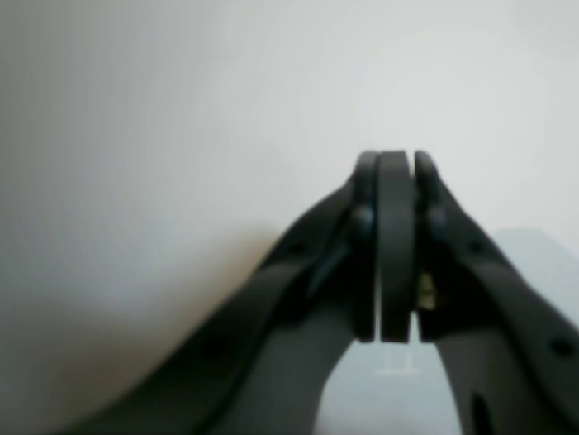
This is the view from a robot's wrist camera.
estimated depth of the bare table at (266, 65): 22.9 centimetres
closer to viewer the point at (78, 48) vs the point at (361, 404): The point at (361, 404)
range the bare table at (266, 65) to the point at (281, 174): 5.6 centimetres
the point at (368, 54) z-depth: 19.6 centimetres
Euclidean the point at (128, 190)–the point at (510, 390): 25.6 centimetres
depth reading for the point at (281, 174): 22.1 centimetres
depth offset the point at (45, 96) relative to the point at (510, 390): 27.5 centimetres
